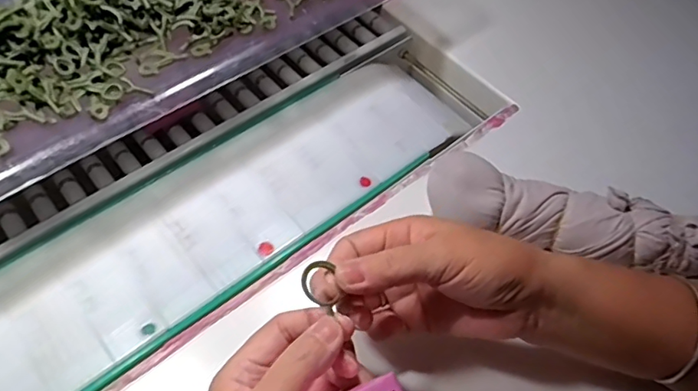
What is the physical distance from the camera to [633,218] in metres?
0.362

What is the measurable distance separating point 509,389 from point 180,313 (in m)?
0.226

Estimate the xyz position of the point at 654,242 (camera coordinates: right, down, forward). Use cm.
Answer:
(21.0, 3.2, 35.4)

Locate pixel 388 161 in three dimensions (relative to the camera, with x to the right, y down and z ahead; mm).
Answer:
(33, -29, 439)

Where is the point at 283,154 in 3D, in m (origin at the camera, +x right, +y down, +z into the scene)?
(-0.053, -0.034, 0.432)

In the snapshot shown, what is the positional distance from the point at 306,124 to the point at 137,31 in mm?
146

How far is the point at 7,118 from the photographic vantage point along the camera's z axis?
0.326 meters

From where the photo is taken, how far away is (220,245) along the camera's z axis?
391 mm

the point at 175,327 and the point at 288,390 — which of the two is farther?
the point at 175,327

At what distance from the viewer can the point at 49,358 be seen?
347 millimetres

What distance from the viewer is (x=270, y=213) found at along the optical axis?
0.408 metres

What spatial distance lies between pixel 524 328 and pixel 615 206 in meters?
0.130

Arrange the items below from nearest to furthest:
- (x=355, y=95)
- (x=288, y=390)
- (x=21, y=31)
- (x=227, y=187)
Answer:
(x=288, y=390), (x=21, y=31), (x=227, y=187), (x=355, y=95)

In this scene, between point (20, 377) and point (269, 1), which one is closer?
point (20, 377)

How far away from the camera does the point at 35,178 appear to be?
1.060ft

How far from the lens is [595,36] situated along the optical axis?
749 millimetres

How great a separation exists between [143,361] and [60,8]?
23.0 centimetres

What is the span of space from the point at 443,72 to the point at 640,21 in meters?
0.369

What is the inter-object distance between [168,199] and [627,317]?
0.325 meters

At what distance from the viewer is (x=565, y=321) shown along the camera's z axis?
292 mm

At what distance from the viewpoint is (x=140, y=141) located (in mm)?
456

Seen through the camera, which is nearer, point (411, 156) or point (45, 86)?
point (45, 86)

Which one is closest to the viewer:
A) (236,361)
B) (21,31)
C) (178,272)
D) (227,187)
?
(236,361)
